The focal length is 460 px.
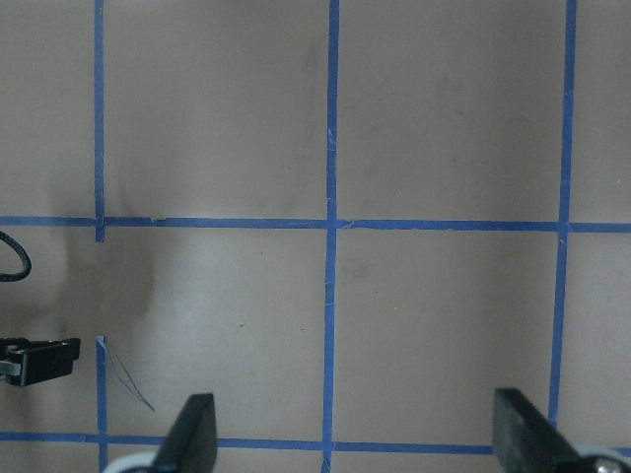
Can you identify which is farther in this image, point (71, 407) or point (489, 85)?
point (71, 407)

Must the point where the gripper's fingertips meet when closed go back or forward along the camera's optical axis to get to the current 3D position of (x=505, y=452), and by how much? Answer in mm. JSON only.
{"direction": "back", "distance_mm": 24}

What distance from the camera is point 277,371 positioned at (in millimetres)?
492

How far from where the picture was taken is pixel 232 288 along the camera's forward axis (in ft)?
1.601

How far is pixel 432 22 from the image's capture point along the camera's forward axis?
18.20 inches

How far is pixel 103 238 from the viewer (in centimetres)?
49.0

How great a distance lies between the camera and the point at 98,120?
481mm

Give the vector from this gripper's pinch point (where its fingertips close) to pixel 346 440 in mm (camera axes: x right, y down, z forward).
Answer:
(19, 163, 334)

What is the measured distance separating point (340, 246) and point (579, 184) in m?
0.252

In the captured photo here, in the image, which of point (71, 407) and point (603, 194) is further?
point (71, 407)

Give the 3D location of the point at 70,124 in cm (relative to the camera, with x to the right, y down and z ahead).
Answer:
(-26.0, -11.8, 48.2)

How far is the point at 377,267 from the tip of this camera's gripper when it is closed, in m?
0.326

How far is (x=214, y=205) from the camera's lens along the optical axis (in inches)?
19.00

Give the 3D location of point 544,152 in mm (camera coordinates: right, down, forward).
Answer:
(231, -86, 467)

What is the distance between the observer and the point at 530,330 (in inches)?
18.88

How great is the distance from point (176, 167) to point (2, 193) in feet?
0.635

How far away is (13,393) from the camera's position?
0.505 metres

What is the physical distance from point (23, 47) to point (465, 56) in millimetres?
460

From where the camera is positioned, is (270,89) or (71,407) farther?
(71,407)

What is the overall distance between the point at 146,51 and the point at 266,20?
0.129 m

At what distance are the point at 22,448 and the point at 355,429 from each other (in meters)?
0.373

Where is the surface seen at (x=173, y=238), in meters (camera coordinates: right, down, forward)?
(-0.153, 0.003, 0.487)

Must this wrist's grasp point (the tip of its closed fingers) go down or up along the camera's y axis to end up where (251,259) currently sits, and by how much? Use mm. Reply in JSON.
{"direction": "up", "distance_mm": 33}

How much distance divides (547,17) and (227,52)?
0.325 metres

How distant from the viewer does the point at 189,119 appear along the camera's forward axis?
477 millimetres
